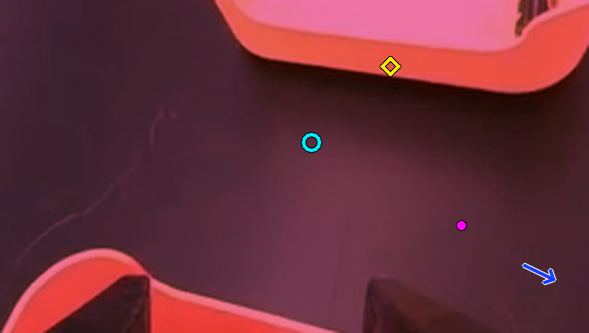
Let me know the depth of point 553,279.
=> 23.4 cm.
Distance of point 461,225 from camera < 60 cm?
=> Yes.
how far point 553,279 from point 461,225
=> 3.3 cm.
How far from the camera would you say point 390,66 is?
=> 25.9 cm.
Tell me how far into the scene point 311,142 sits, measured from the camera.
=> 27.4 cm.
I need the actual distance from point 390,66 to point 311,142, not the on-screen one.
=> 4.1 cm.
